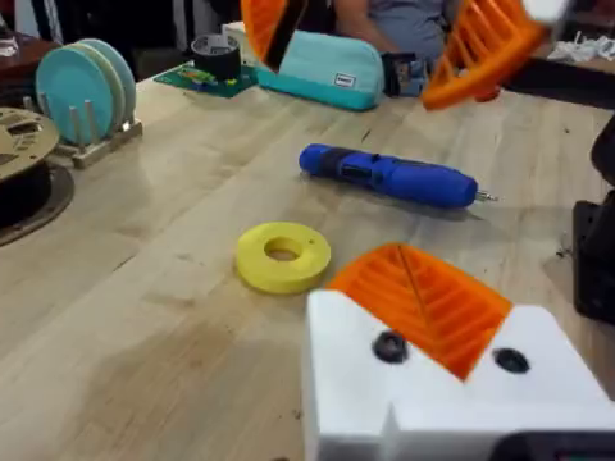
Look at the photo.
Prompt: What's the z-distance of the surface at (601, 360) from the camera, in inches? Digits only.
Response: 14.8

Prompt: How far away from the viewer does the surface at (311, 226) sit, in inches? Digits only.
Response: 19.5

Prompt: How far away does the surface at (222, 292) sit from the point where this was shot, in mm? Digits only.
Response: 403

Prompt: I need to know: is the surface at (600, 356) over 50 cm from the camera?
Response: no

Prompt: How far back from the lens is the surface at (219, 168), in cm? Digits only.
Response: 58.2

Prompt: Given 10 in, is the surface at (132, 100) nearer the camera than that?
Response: no

